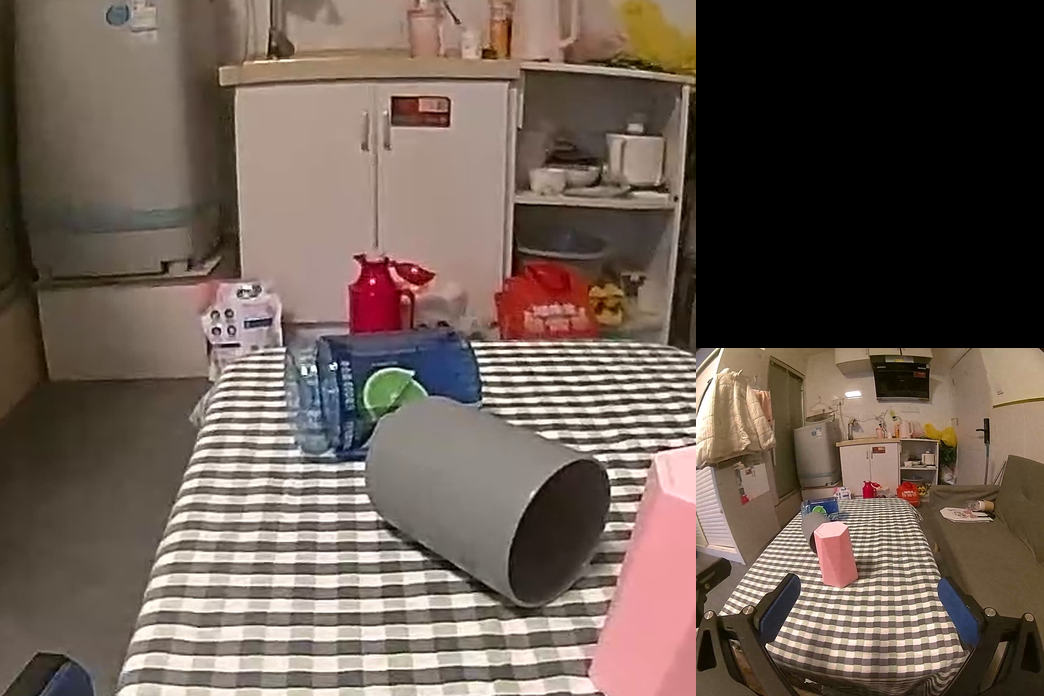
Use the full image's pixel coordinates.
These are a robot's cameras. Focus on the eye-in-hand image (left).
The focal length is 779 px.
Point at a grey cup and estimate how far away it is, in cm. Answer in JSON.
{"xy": [485, 517], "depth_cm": 32.0}
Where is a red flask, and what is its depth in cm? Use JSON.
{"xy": [372, 293], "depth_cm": 166.4}
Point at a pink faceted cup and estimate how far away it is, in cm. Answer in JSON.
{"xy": [694, 590], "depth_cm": 24.6}
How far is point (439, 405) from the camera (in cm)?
37.5
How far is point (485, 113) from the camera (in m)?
1.84
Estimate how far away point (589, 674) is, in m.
0.30
